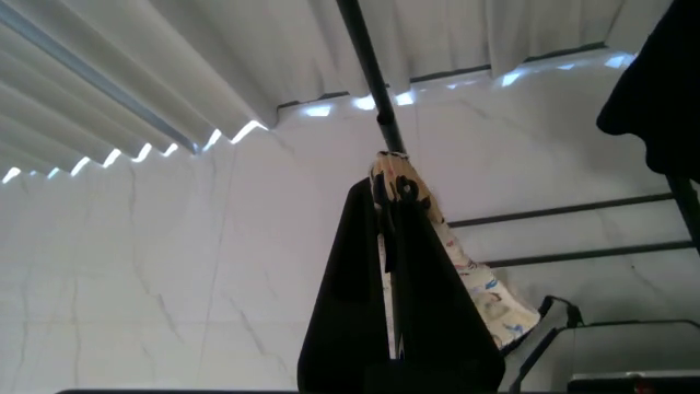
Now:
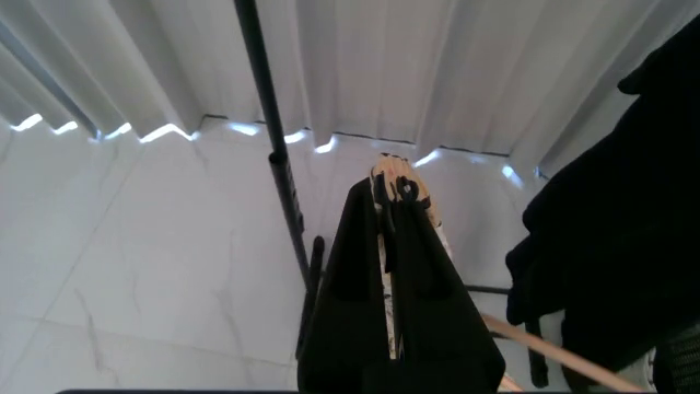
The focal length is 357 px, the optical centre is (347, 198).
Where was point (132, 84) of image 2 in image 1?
[209, 97]
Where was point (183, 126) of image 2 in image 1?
[262, 121]
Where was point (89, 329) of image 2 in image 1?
[243, 321]
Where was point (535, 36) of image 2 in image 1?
out of view
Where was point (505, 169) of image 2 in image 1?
[611, 59]
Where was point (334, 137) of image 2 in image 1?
[412, 87]
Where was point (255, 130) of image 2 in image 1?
[329, 106]
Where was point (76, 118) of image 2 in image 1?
[175, 140]
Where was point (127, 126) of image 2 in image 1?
[217, 132]
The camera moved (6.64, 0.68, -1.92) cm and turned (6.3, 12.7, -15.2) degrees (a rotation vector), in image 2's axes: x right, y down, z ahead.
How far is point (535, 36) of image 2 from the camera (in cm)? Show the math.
Match in image 1: out of view, so can't triangulate
Depth ≈ 101.9 cm
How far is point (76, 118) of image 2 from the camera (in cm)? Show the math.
Match in image 1: (175, 140)
Lens distortion: small
With the camera's turn undone = (175, 140) rotated by (-6.3, -12.7, 15.2) degrees = (90, 115)
Disparity in x = 90 − 76 = 14 px
Pixels from centre = 90 − 347 = -257 px
Depth = (focal length × move right − pixels from centre × move ahead) / disparity = (357 × 6.64 − (-257) × (-1.92)) / 14 = (2370.48 − 493.44) / 14 = 1877.04 / 14 = 134.1 cm
